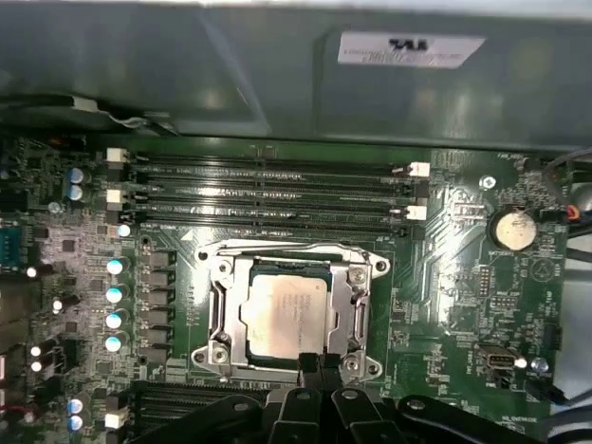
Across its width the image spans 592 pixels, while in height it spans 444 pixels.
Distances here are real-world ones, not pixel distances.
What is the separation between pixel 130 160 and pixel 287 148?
8.0cm

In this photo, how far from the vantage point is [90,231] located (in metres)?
0.203

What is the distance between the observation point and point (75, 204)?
0.665 ft

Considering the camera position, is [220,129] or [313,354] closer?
[313,354]

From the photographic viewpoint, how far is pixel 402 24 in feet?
0.242

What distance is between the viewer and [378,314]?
20.0 centimetres

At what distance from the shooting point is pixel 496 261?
197mm

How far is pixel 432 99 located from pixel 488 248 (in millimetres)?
108

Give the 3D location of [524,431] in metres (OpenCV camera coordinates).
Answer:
(0.123, 0.113, 0.200)

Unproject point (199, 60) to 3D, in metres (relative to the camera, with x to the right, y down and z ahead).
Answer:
(-0.026, -0.043, 0.101)

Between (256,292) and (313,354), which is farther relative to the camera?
(256,292)

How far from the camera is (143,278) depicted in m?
0.202

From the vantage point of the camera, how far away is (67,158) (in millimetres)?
202

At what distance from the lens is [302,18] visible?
2.93 inches

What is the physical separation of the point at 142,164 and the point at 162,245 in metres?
0.044

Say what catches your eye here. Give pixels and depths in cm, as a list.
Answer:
- cpu cover [346, 300]: 19.3 cm
- coin battery [513, 228]: 19.0 cm
- thin metal lever bar [278, 245]: 19.8 cm

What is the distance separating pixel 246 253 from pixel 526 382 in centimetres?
16.5
